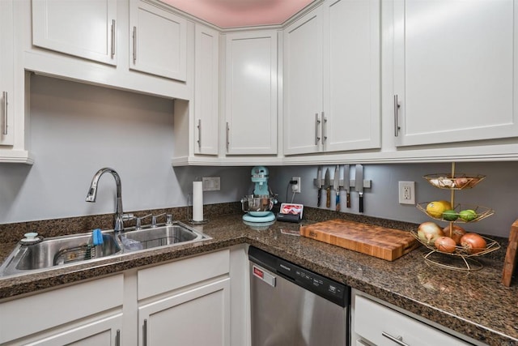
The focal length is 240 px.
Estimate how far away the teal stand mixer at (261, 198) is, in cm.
170.3
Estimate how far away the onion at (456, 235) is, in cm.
96.6
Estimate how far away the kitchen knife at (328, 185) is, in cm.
164.7
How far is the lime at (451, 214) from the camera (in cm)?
91.7
